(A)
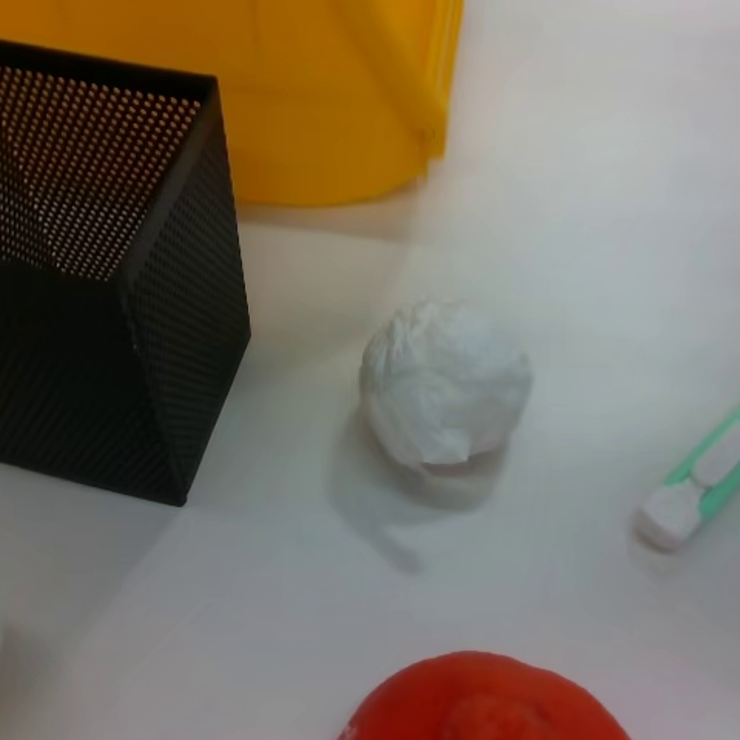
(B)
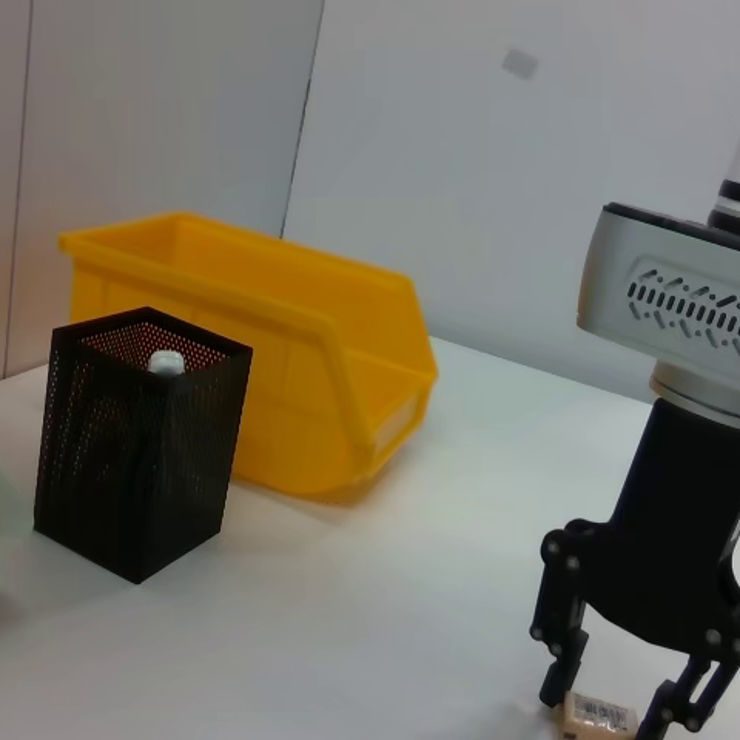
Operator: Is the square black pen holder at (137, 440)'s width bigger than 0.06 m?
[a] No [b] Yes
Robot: [b]
